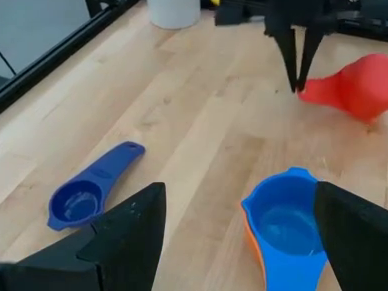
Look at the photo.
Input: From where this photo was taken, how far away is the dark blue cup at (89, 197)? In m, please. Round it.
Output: Approximately 0.35 m.
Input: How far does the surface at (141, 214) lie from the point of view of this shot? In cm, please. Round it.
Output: Estimated at 8 cm.
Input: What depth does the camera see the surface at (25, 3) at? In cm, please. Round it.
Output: Close to 268 cm.
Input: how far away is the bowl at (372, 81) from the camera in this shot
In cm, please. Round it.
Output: Around 35 cm.
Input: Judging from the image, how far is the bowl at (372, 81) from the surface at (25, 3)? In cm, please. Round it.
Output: Straight line: 301 cm.
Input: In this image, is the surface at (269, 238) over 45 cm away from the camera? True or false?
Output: false
